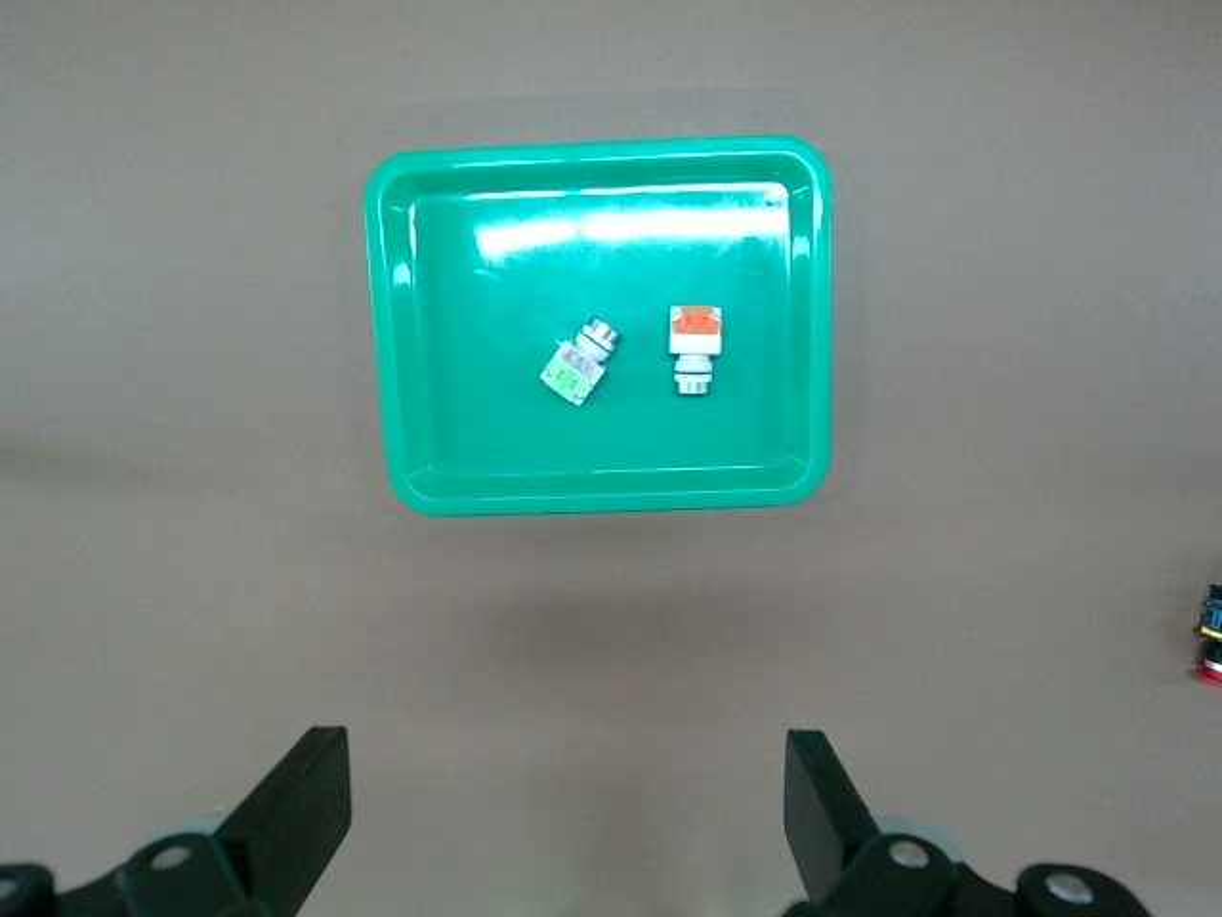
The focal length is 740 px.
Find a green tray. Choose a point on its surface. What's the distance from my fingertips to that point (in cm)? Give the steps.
Where the fingertips would meet: at (570, 746), depth ~ 16.4 cm
Green tray: at (506, 247), depth ~ 55.5 cm
Ahead = object depth - fingertip depth = 55.5 - 16.4 = 39.1 cm
Right of the fingertips ~ -7.2 cm
Down from the fingertips ~ -22.7 cm
Total distance = sqrt(ahead**2 + right**2 + down**2) = sqrt(39.1**2 + (-7.2)**2 + (-22.7)**2) = 45.8 cm
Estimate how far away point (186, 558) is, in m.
0.601
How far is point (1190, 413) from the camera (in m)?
0.561
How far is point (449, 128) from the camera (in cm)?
54.1
